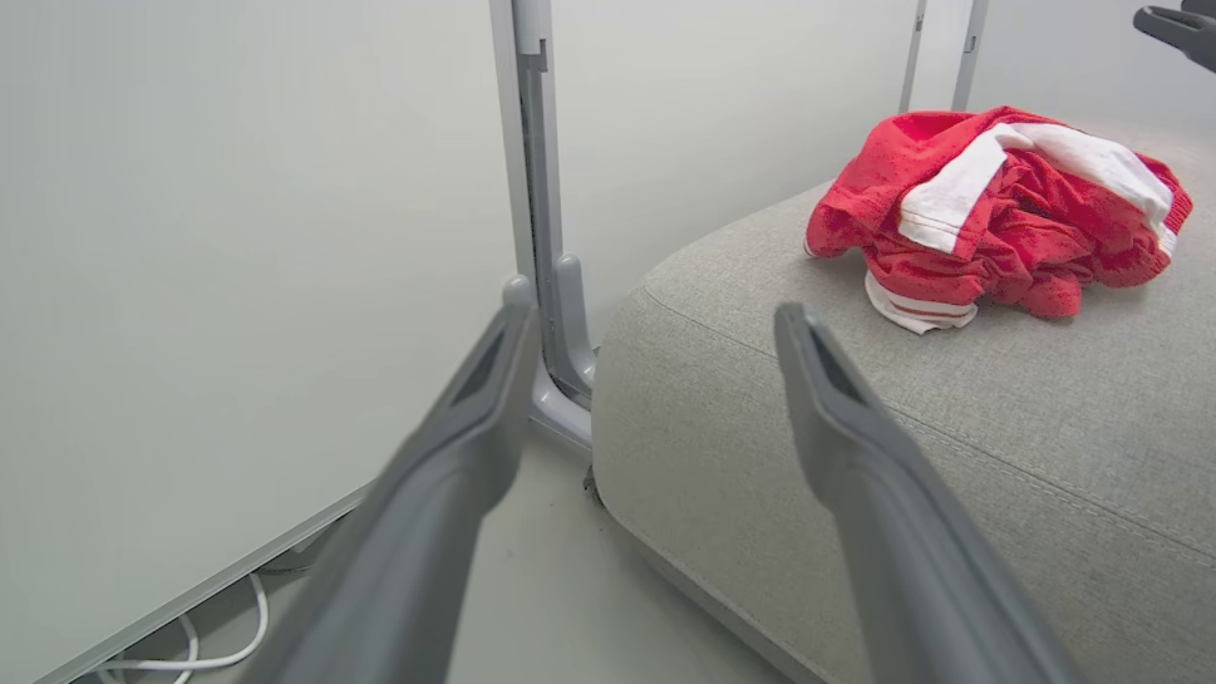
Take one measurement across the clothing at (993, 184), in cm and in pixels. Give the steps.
Physical size: about 13.2 cm
Endpoints: (985, 113), (1008, 302)
Size in the image = sqrt((1008 - 985)^2 + (302 - 113)^2) = 190 px
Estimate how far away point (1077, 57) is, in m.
1.146
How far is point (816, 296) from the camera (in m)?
0.453
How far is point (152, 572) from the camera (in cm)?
50.9
